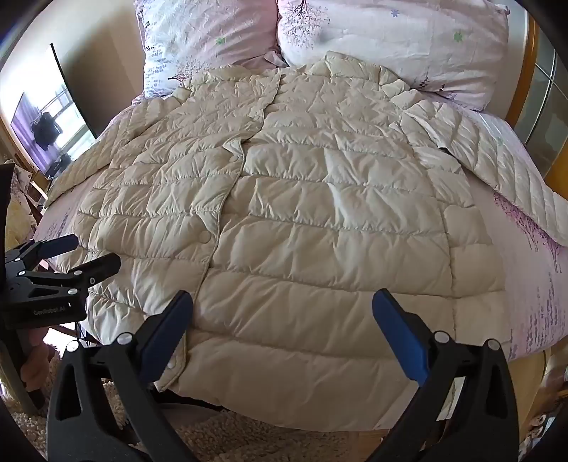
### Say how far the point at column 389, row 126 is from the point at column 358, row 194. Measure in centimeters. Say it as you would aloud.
Fifteen centimetres.

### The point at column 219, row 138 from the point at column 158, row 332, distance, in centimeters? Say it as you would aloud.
Twenty-four centimetres.

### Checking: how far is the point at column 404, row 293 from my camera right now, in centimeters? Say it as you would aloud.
Fourteen centimetres.

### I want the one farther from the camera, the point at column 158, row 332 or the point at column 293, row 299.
The point at column 293, row 299.

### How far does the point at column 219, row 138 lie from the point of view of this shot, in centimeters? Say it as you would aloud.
Twenty-five centimetres.

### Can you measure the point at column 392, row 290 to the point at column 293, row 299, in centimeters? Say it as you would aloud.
Seven centimetres.

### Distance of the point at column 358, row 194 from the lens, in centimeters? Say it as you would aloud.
Nineteen centimetres.

